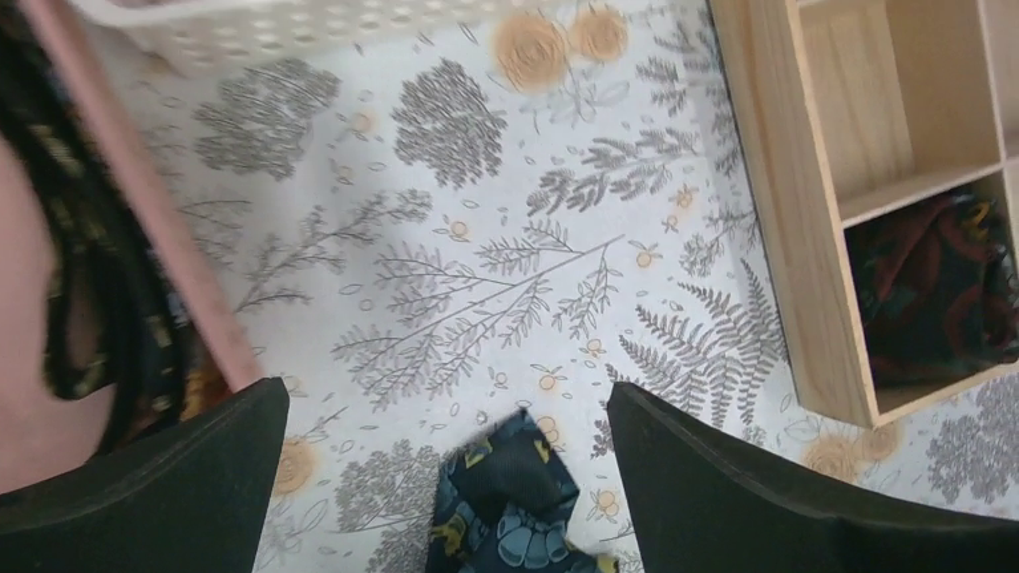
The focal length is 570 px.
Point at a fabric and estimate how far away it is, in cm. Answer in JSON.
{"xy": [930, 259], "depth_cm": 28.4}
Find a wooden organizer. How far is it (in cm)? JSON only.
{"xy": [876, 75], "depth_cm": 33.5}
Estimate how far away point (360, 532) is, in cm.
30.2
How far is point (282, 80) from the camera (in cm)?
27.2
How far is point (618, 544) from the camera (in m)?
0.335
